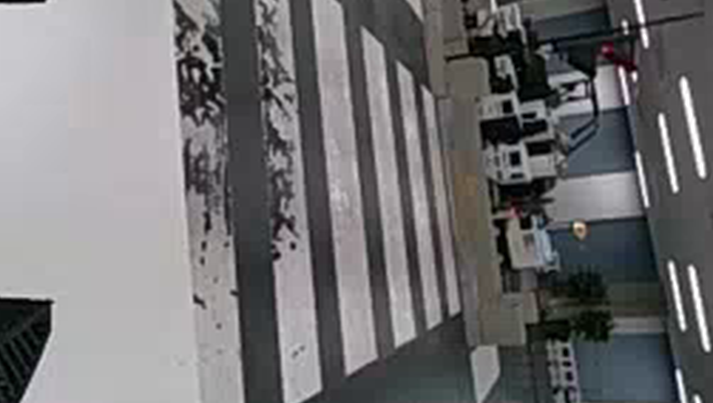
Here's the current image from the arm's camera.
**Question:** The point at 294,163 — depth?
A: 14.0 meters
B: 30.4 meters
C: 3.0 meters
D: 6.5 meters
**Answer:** C

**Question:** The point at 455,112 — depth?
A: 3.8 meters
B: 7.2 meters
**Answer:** B

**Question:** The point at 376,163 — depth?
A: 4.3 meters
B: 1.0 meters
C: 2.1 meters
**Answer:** A

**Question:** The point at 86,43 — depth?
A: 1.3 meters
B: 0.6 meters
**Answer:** B

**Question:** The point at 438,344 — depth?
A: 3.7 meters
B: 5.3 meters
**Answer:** B

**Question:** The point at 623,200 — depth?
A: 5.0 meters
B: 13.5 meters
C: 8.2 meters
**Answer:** B

